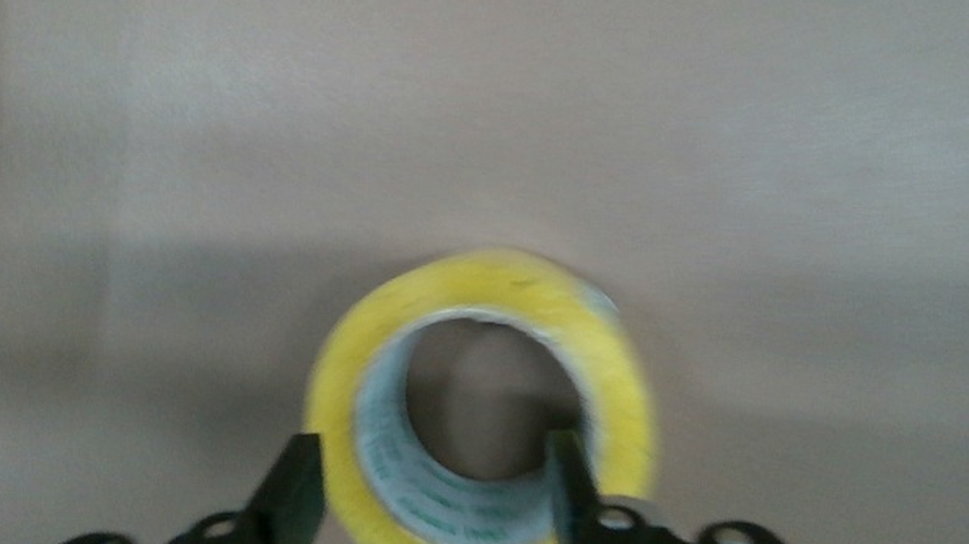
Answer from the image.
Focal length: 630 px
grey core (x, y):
<442, 461>
